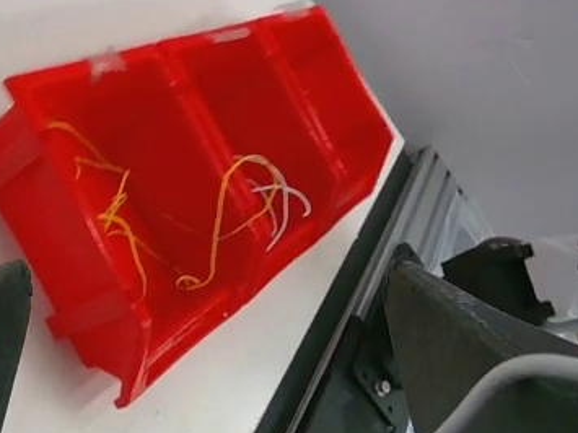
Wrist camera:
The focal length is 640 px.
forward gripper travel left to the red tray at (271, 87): 301 mm
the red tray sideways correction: right 47 mm
